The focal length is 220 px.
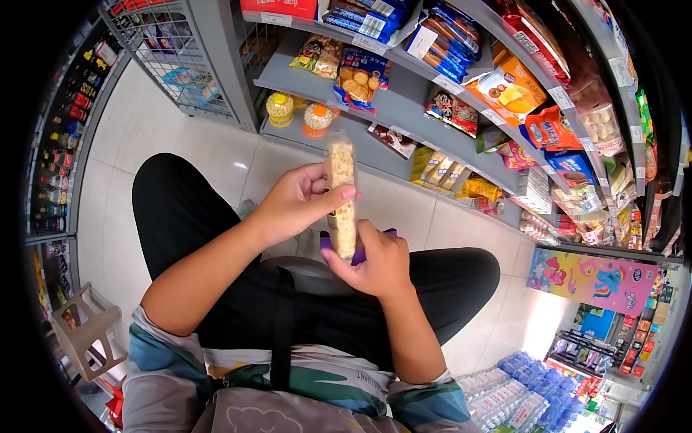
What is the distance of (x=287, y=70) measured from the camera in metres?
0.425

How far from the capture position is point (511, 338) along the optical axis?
1.406m

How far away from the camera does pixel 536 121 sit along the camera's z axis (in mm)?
308

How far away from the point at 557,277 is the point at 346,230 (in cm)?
169.9

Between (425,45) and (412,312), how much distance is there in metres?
0.406

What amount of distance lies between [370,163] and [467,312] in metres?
0.592

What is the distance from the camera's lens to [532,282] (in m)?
1.304

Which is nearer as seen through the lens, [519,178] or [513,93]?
[513,93]

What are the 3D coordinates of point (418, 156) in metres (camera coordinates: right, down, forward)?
(0.212, -0.226, 0.792)

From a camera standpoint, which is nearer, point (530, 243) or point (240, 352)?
point (240, 352)

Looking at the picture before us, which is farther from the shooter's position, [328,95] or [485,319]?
[485,319]

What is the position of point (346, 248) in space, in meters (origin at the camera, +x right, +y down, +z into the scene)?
(-0.021, 0.041, 0.293)

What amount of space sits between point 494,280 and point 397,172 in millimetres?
521

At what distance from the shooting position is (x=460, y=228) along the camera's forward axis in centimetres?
104.6

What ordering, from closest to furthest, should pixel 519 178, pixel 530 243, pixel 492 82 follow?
pixel 492 82
pixel 519 178
pixel 530 243

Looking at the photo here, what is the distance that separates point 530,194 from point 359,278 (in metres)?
0.747

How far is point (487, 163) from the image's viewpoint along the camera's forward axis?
62.1 centimetres

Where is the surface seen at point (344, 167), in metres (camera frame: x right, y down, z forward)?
(-0.020, -0.057, 0.248)

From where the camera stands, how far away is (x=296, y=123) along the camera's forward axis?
68.7cm

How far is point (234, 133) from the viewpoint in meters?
0.694

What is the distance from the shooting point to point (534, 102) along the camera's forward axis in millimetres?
276

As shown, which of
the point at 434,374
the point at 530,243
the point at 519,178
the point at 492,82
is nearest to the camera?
the point at 492,82

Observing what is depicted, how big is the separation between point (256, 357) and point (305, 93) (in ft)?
1.759
